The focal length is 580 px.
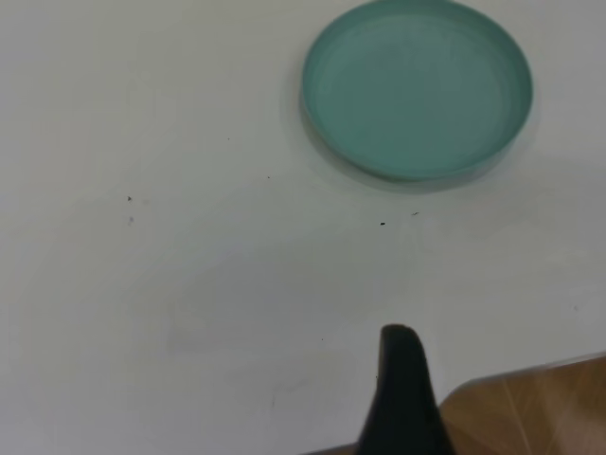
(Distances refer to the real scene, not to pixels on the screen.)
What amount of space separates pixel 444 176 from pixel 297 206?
12.3 centimetres

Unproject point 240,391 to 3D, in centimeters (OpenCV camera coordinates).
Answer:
(-5.0, 11.3, 41.8)

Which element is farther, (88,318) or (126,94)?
(126,94)

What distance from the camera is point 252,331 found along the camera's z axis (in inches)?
17.23

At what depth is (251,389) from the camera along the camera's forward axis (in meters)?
0.419

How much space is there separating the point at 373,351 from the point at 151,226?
0.207 m

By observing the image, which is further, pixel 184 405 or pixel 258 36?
pixel 258 36

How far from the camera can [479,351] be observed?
1.397ft

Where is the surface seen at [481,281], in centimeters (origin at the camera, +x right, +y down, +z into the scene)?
(13.3, 3.6, 45.0)

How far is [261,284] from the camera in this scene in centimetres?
45.3

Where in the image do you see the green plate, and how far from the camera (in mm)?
[418, 90], 524 mm

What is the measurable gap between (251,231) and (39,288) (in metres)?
0.170

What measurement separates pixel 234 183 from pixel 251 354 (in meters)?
0.148

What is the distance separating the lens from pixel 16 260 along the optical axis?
1.538 feet

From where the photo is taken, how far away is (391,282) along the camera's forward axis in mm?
451

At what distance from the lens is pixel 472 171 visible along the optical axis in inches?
19.33

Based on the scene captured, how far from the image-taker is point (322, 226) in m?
0.474

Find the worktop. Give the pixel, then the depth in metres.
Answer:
[189, 283], 0.456 metres

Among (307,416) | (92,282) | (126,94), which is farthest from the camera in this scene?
(126,94)
